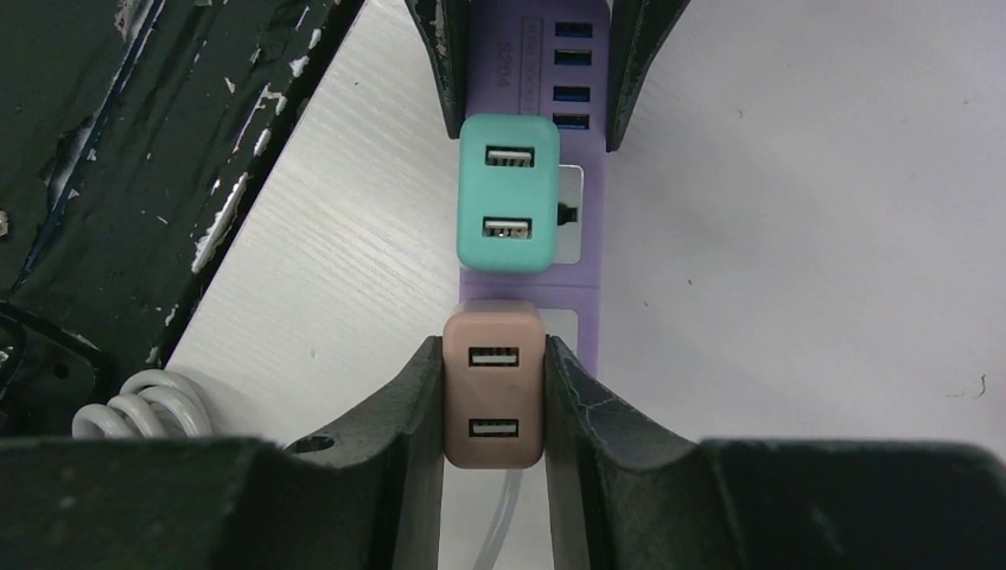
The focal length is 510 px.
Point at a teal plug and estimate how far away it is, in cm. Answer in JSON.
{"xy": [508, 178], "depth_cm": 12.9}
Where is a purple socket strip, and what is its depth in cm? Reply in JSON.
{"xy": [519, 38], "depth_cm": 17.1}
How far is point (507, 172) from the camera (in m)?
0.129
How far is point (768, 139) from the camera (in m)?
0.207
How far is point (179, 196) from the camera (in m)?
0.209
